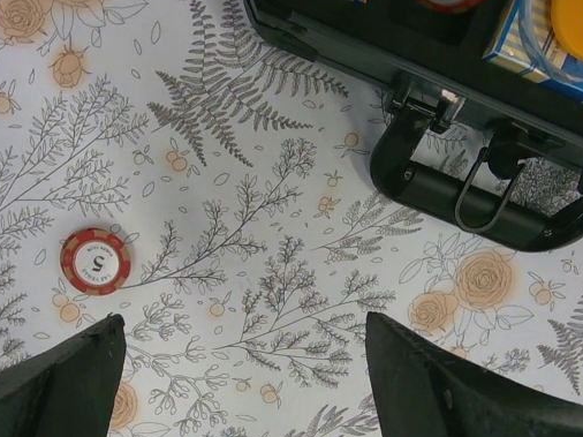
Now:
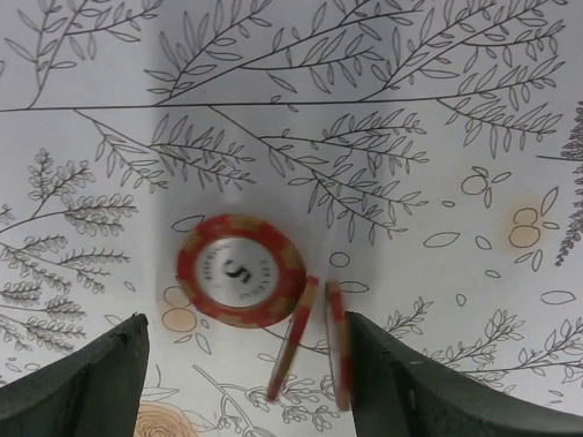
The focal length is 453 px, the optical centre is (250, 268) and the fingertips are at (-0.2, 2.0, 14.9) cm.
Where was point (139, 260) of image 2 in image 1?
[31, 291]
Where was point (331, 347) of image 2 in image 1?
[149, 275]
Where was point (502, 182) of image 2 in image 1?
[149, 150]
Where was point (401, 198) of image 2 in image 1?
[117, 184]
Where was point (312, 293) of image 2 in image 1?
[126, 250]
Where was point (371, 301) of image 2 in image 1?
[145, 238]
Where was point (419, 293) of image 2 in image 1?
[162, 219]
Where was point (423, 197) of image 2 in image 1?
[124, 177]
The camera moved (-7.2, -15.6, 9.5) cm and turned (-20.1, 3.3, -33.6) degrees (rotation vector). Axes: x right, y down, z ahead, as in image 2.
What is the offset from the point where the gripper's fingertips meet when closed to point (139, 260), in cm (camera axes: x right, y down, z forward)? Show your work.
Match in image 1: (31, 291)
Lens distortion: small
With the camera's turn undone = (31, 291) rotated by (20.1, -3.3, 33.6) degrees = (52, -19)
Shift in y = -19 - 260 = -279 px
Pixels from centre = -19 - 268 = -287 px
Depth = (focal length * move down - pixels from centre * move ahead) / shift = (453 * (-15.6) - (-287) * 9.5) / (-279) = (-7066.8 - (-2726.5)) / (-279) = -4340.3 / (-279) = 15.6 cm
Right of the camera = (x - centre x) * depth / focal length = (139 - 250) * 15.6 / 453 = -3.8 cm
Down from the camera = (y - centre y) * depth / focal length = (260 - 268) * 15.6 / 453 = -0.3 cm
From the fingertips = (right, down, depth) - fingertips = (-3.8, -0.3, 15.6) - (-0.2, 2.0, 14.9) = (-3.6, -2.3, 0.7) cm
Would closing now pinch that exact spot? no
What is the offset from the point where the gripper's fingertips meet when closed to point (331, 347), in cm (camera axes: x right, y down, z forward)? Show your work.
Match in image 1: (149, 275)
Lens distortion: small
With the camera's turn undone = (149, 275) rotated by (20.1, -3.3, 33.6) degrees = (176, 46)
Shift in y = 46 - 347 = -301 px
Pixels from centre = 46 - 268 = -222 px
Depth = (focal length * move down - pixels from centre * move ahead) / shift = (453 * (-15.6) - (-222) * 9.5) / (-301) = (-7066.8 - (-2109)) / (-301) = -4957.8 / (-301) = 16.5 cm
Right of the camera = (x - centre x) * depth / focal length = (331 - 250) * 16.5 / 453 = 3.0 cm
Down from the camera = (y - centre y) * depth / focal length = (347 - 268) * 16.5 / 453 = 2.9 cm
From the fingertips = (right, down, depth) - fingertips = (3.0, 2.9, 16.5) - (-0.2, 2.0, 14.9) = (3.2, 0.9, 1.6) cm
Would closing now pinch that exact spot? maybe
